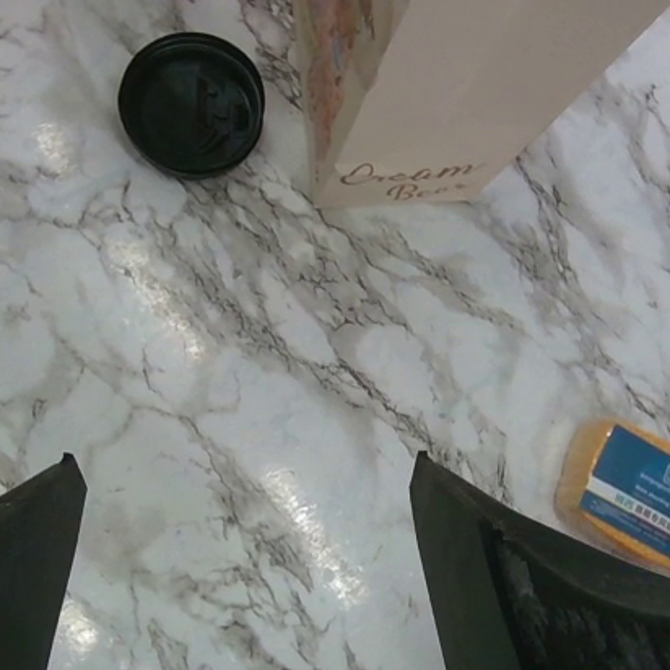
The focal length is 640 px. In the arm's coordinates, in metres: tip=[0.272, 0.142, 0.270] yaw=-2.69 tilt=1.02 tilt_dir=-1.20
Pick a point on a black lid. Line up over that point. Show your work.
Black lid: pixel (192, 90)
Spot straight below the gripper: (206, 484)
Gap right in the picture ≈ -0.012 m
Gap up in the picture ≈ 0.253 m
Picture right, in the arm's axes = (cos(yaw), sin(yaw)) = (cos(-2.69), sin(-2.69)) = (-0.900, -0.436)
Picture up, in the arm's axes = (-sin(yaw), cos(yaw)) = (0.436, -0.900)
Move = gap right × picture right + gap up × picture up = -0.012 × (-0.900, -0.436) + 0.253 × (0.436, -0.900) = (0.121, -0.222) m
Target = tip + move = (0.272, 0.142) + (0.121, -0.222) = (0.393, -0.080) m
Length of the move = √(0.121² + (-0.222)²) = 0.253 m
Lined up before the move (within 0.02 m)? 0.253 ≥ 0.02, so no
